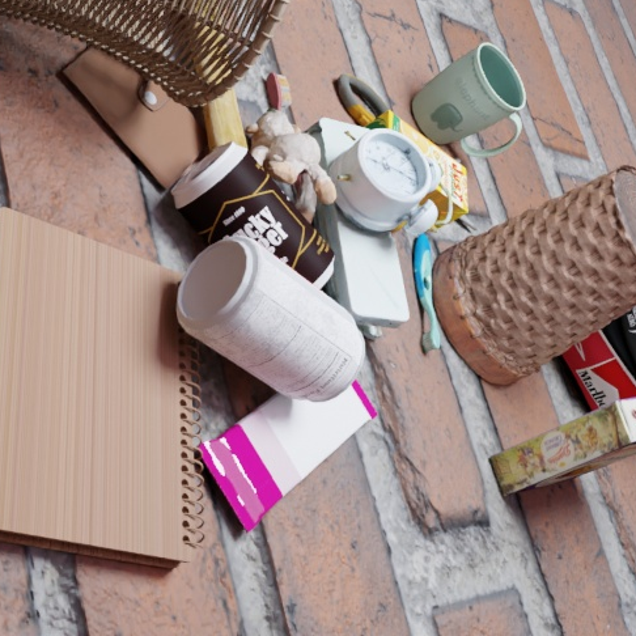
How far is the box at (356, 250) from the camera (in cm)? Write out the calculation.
Opposite edges: (331, 118), (373, 338)
Real span ≈ 19.9 cm
Apparent span = √((373 - 331)² + (338 - 118)²) = 224 px
Focal length ≈ 1200 px
Distance = focal length × real span / apparent span = 1200 × 19.9 / 224 = 106.6 cm
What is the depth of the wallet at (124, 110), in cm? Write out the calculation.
Opposite edges: (88, 47), (189, 164)
Real span ≈ 12.3 cm
Apparent span = √((189 - 88)² + (164 - 47)²) = 155 px
Distance = focal length × real span / apparent span = 1200 × 12.3 / 155 = 95.2 cm
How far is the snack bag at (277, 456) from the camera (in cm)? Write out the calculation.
Opposite edges: (221, 491), (367, 395)
Real span ≈ 13.3 cm
Apparent span = √((367 - 221)² + (491 - 395)²) = 175 px
Distance = focal length × real span / apparent span = 1200 × 13.3 / 175 = 91.2 cm
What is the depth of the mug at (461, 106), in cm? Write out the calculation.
Opposite edges: (425, 135), (515, 67)
Real span ≈ 12.3 cm
Apparent span = √((515 - 425)² + (135 - 67)²) = 113 px
Distance = focal length × real span / apparent span = 1200 × 12.3 / 113 = 130.6 cm
